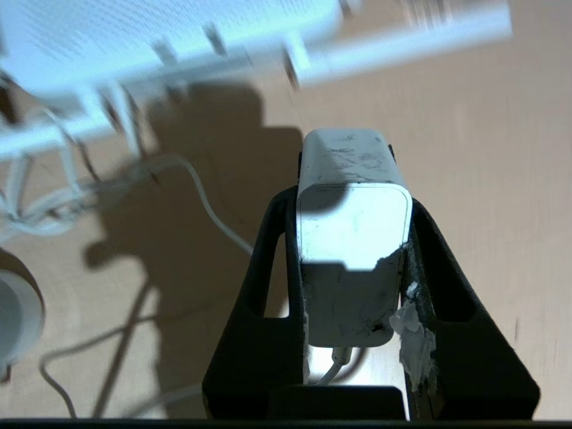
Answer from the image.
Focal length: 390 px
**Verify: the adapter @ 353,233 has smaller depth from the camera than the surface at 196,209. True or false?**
True

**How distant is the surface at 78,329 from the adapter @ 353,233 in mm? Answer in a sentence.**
My estimate is 215 mm.

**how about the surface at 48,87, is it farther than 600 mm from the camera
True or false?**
False

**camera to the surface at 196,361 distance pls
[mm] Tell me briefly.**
Maybe 245 mm.

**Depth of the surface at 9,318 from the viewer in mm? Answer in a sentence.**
It's 229 mm away.

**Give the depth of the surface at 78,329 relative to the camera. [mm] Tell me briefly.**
Close to 246 mm.

